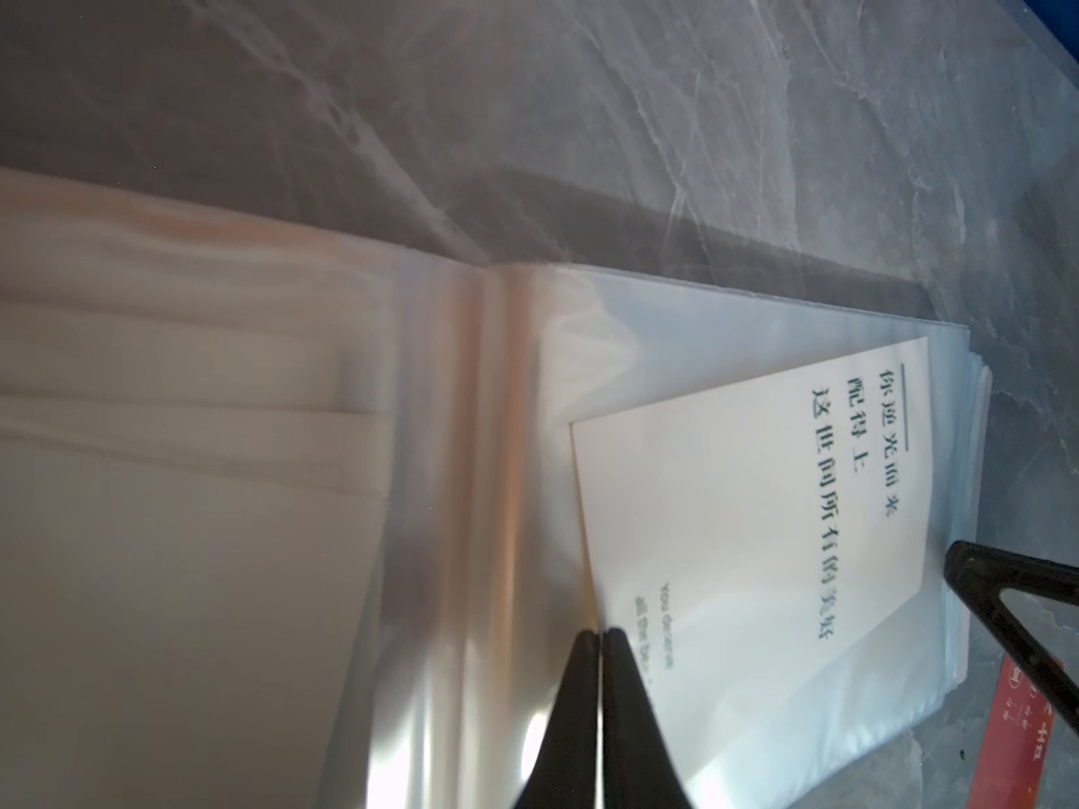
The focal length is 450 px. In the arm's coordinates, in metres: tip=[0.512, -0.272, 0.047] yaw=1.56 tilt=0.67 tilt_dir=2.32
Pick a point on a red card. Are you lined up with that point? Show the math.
Red card: at (1016, 743)
Where the gripper would land, going straight down: (555, 603)
Error right in the image ~ 0.283 m
Error up in the image ~ -0.139 m
Image right, in the arm's axes = (cos(yaw), sin(yaw)) = (cos(1.56), sin(1.56)) = (0.011, 1.000)
Image up, in the arm's axes = (-sin(yaw), cos(yaw)) = (-1.000, 0.011)
Move = error right * image right + error up * image up = 0.283 * (0.011, 1.000) + (-0.139) * (-1.000, 0.011) = (0.142, 0.281) m
Goal = tip + move = (0.512, -0.272) + (0.142, 0.281) = (0.654, 0.009) m
Length of the move = sqrt(0.142**2 + 0.281**2) = 0.315 m
Lined up (within 0.02 m)? 0.315 >= 0.02, so no
